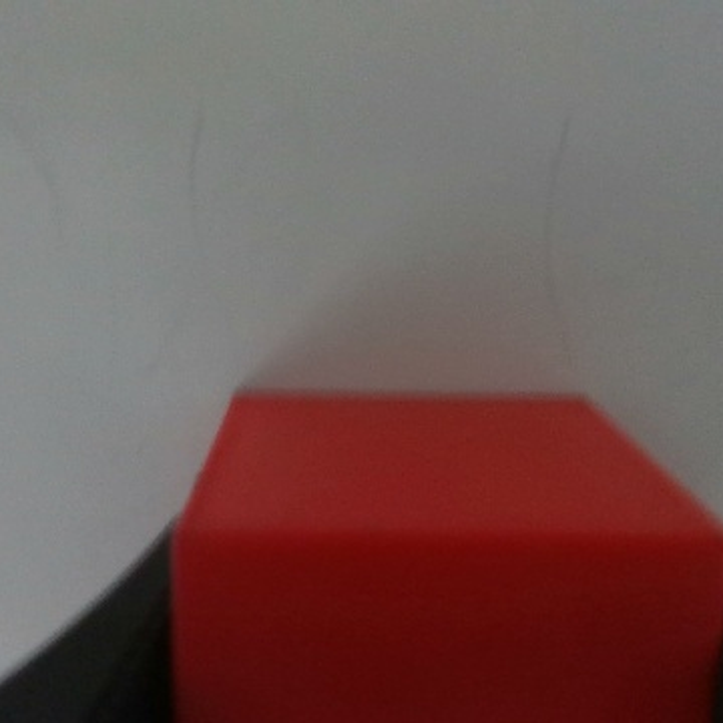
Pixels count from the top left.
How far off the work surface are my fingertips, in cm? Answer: To bring its tips level with the work surface, the hand must descend 2.1 cm.
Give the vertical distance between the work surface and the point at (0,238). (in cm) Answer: Relative to the work surface, the height of the point at (0,238) is 0.0 cm.
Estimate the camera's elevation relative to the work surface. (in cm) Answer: The camera is 12.9 cm above the work surface.
